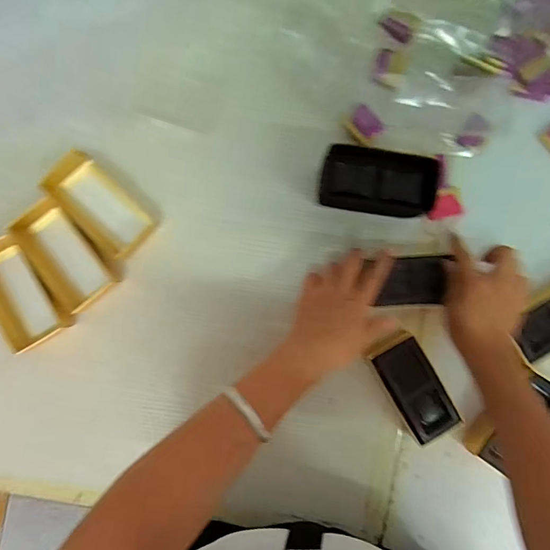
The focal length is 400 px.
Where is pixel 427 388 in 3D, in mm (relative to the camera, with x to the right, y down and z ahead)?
(163, 122, 427)

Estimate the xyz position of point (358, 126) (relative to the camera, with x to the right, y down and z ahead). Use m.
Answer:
(0.096, -0.169, 0.454)

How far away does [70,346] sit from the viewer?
0.460 metres

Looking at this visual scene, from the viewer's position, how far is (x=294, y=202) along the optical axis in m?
0.457

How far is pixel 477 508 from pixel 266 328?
13.14 inches

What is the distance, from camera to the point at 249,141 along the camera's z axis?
447 millimetres

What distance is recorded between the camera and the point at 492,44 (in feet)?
1.477

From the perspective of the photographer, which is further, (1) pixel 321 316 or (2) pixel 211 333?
(2) pixel 211 333

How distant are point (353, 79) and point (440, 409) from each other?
381mm

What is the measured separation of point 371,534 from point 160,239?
0.417 m

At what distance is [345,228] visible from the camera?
1.505ft

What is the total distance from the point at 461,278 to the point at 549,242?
0.145m

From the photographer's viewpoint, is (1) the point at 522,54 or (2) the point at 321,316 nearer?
(2) the point at 321,316

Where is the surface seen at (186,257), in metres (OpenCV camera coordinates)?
(-0.101, -0.020, 0.454)

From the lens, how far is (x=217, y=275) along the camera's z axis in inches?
17.98

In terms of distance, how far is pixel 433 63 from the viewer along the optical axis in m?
0.452

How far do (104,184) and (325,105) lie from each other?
0.872 feet

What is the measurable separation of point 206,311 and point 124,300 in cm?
9.4

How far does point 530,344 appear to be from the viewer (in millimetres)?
432

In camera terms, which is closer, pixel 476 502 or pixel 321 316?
pixel 321 316

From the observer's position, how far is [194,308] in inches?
17.95
